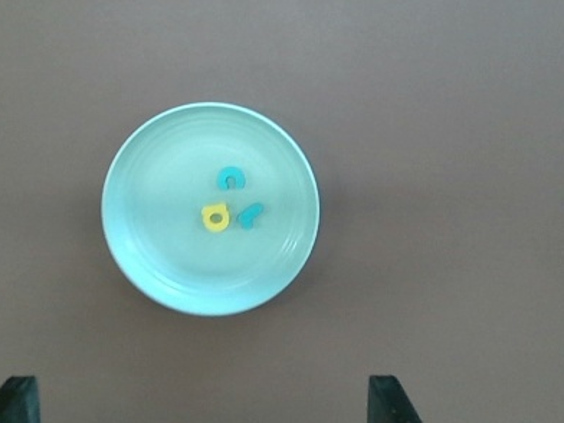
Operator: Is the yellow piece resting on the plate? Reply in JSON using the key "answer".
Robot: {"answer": "yes"}
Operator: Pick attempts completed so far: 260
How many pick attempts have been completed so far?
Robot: So far, 260 pick attempts have been completed.
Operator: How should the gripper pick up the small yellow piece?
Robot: Close the fingers gently around its sides and lift it straight up.
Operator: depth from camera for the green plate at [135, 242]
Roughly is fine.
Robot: 52cm
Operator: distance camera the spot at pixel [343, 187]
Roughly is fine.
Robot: 53cm
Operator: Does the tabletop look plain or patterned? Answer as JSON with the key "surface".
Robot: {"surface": "plain"}
